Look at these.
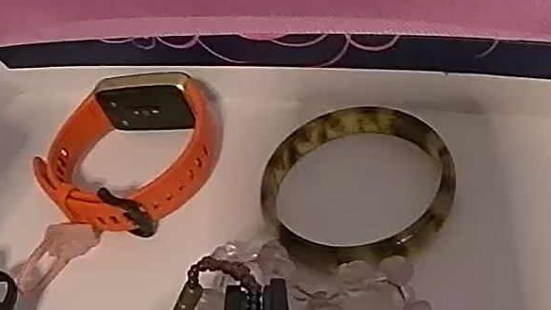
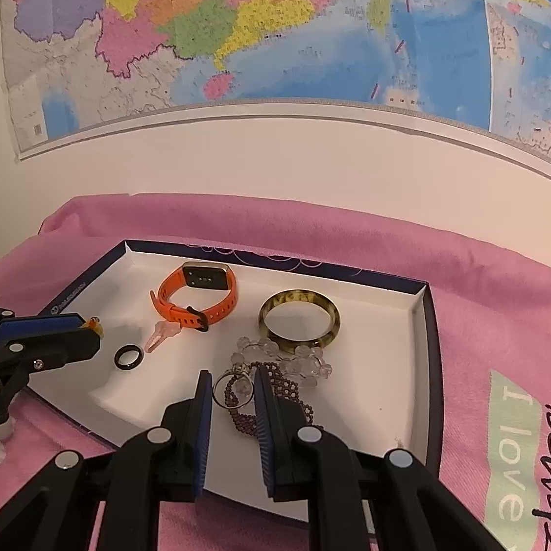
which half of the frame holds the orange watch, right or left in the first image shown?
left
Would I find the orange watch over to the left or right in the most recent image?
left
